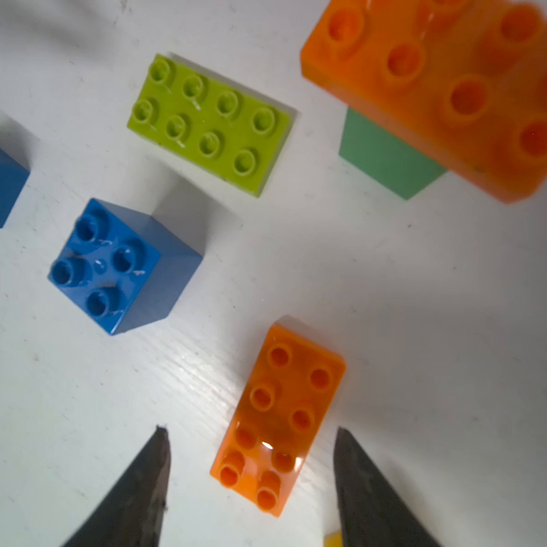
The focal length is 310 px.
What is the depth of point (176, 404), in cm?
13.6
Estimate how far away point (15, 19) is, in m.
0.148
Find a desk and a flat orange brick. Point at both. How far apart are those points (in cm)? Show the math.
Desk: at (471, 379), depth ≈ 11.4 cm
Flat orange brick: at (278, 419), depth ≈ 11.7 cm
Gap in the image plane ≈ 7.3 cm
Depth gap = 11.7 - 11.4 = 0.3 cm
Straight-line distance = sqrt(gap in the image plane^2 + depth gap^2) = sqrt(7.3^2 + 0.3^2) = 7.3 cm
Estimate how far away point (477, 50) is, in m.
0.067
